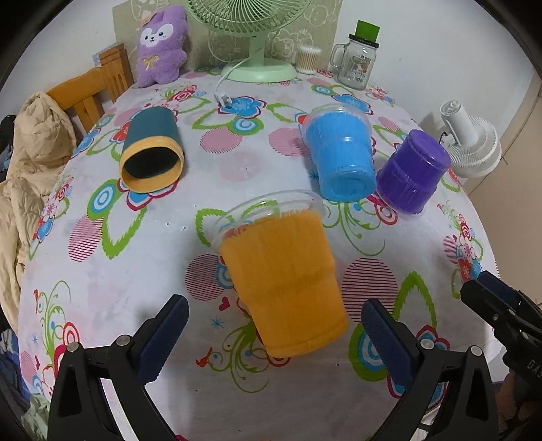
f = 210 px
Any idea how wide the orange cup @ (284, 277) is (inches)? 2.2 inches
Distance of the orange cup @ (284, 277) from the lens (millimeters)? 100 millimeters
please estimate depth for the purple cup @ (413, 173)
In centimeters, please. 16.0 centimeters
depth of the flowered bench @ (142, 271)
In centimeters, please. 15.1 centimeters
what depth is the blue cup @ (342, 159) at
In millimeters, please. 161 millimeters
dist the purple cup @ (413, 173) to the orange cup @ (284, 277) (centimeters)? 16.3 centimeters
